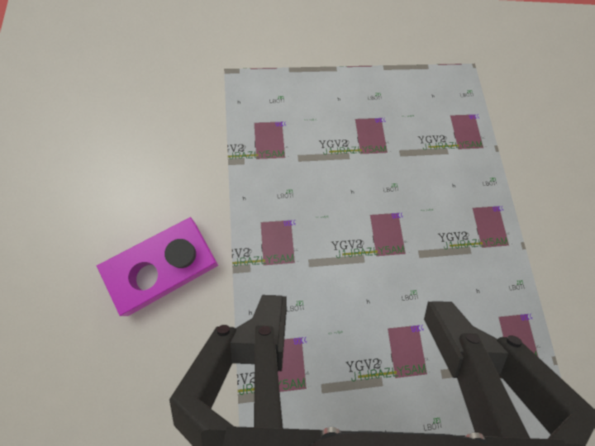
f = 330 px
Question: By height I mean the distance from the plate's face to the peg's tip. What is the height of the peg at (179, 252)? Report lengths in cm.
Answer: 0.7 cm

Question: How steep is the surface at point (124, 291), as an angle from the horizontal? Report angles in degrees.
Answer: 0 degrees

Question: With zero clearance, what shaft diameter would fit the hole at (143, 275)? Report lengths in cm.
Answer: 1.7 cm

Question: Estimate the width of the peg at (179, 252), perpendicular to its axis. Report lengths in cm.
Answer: 1.7 cm

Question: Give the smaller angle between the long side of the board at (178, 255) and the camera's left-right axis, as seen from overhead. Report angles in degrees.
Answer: 31 degrees

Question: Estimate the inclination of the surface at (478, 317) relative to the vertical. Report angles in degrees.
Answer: 90 degrees

